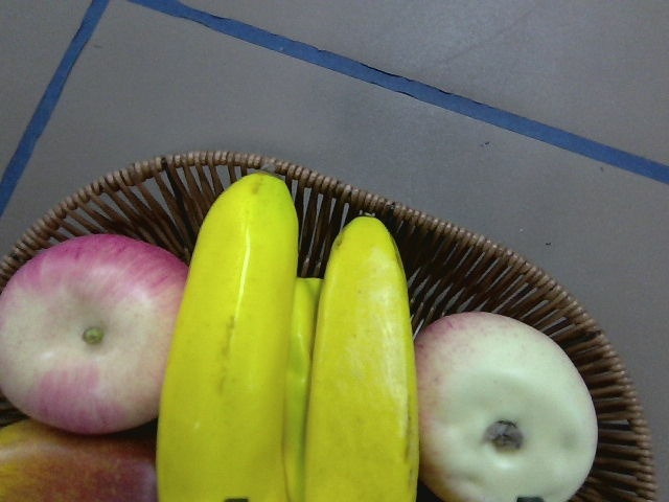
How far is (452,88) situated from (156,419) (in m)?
0.227

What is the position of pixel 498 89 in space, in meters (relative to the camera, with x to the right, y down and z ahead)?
(0.093, -0.091, 0.276)

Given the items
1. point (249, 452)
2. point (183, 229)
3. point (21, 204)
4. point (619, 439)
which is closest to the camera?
point (249, 452)

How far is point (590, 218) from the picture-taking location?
264 mm

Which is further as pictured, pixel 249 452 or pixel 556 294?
pixel 556 294

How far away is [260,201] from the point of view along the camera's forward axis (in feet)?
0.612

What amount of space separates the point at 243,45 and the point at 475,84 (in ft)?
0.446

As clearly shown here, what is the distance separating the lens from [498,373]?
0.575 feet

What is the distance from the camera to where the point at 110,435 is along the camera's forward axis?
18.7 centimetres

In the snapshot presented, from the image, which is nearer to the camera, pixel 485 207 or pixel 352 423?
pixel 352 423

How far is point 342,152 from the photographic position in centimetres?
27.1

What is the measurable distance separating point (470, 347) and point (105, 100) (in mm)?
240

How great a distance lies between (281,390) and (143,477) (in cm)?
6.5

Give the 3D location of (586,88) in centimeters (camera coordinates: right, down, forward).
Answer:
(14.3, -9.2, 27.5)

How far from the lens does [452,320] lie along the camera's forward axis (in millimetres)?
198

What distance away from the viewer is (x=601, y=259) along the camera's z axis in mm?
261

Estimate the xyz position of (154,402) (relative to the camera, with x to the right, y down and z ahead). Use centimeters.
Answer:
(-6.8, 5.7, 18.0)

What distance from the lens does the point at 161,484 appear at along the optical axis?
0.156 meters

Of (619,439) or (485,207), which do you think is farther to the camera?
(485,207)

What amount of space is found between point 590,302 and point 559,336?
5.4cm

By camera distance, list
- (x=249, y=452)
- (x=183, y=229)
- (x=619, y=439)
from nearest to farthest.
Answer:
(x=249, y=452) < (x=619, y=439) < (x=183, y=229)

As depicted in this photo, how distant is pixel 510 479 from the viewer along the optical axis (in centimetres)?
17.0

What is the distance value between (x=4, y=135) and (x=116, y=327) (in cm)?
17.4
